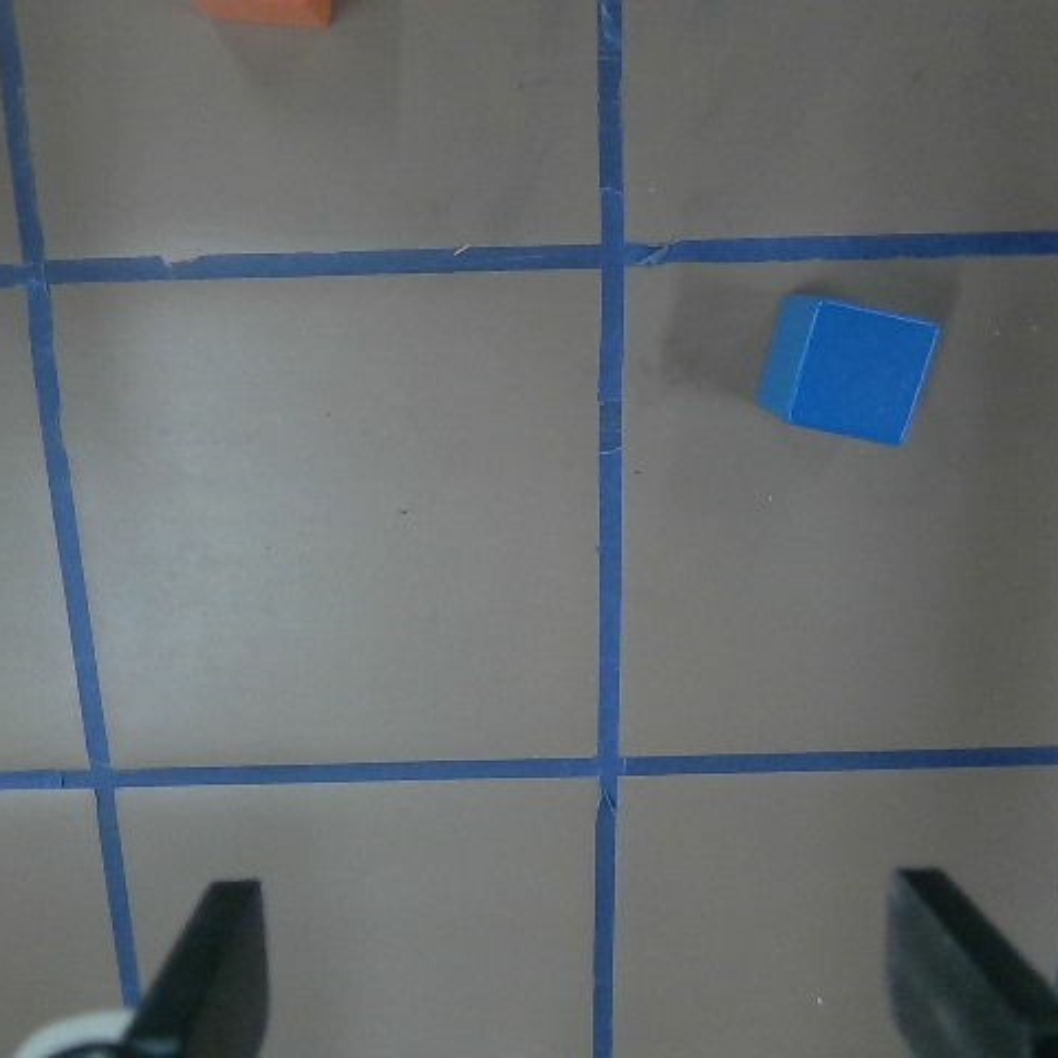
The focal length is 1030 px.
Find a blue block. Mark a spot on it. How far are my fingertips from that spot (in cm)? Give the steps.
Where the fingertips would meet: pixel (569, 898), depth: about 16.0 cm
Blue block: pixel (849, 364), depth: about 39.5 cm
Ahead = object depth - fingertip depth = 39.5 - 16.0 = 23.5 cm
Right of the fingertips: about 12.5 cm
Down from the fingertips: about -12.1 cm
Distance = sqrt(ahead^2 + right^2 + down^2) = sqrt(23.5^2 + 12.5^2 + (-12.1)^2) = 29.2 cm
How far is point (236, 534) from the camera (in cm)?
46.6
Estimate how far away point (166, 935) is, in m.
0.52
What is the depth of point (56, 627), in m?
0.48
